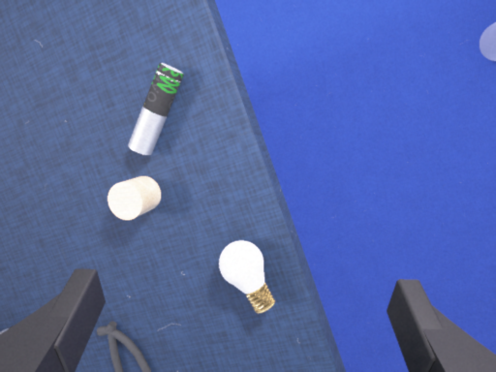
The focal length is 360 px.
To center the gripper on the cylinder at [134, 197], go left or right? left
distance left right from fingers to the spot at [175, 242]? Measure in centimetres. left: 6.0 centimetres
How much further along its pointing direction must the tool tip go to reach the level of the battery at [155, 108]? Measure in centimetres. 16.2 centimetres
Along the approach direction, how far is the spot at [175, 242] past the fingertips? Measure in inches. 5.5 inches
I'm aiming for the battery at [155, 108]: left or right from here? left
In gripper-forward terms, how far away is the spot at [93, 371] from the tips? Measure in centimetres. 11.0 centimetres
